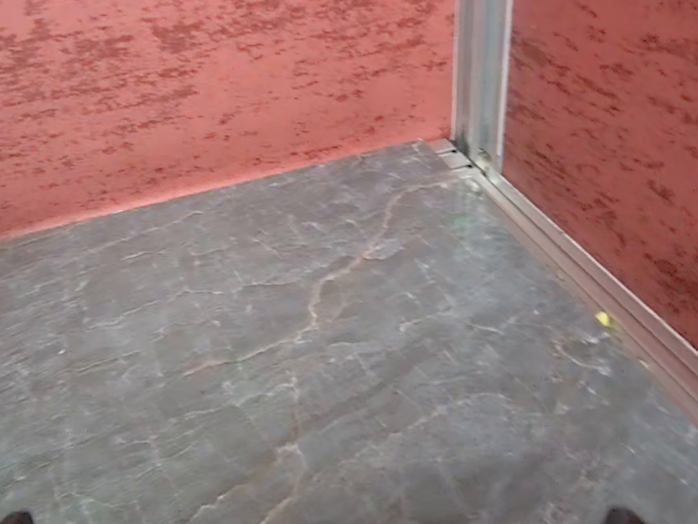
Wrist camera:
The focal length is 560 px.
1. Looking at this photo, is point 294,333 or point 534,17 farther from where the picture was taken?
point 534,17
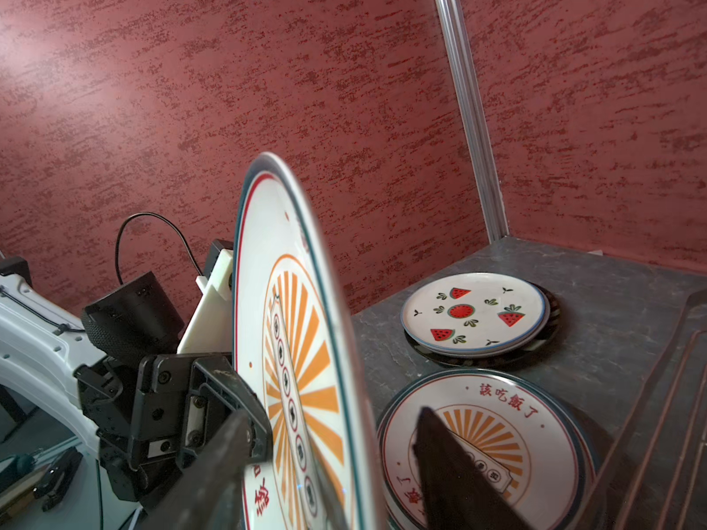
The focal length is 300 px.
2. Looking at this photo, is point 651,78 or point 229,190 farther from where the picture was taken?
point 229,190
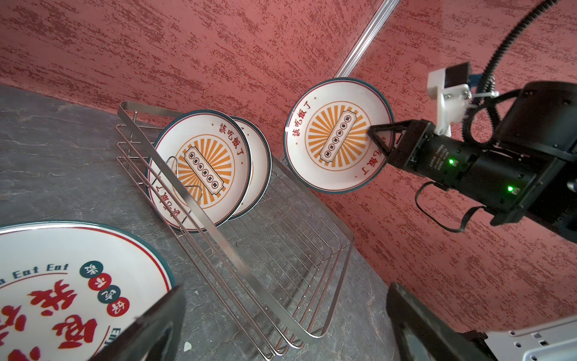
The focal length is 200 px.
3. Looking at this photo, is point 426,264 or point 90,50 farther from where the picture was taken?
point 426,264
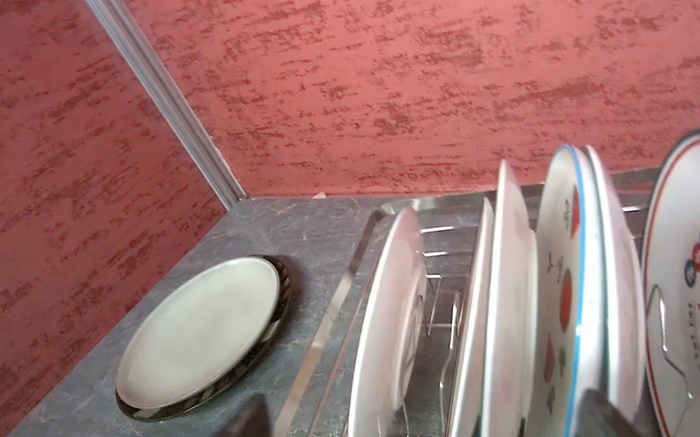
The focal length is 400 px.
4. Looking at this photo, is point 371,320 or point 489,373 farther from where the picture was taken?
point 371,320
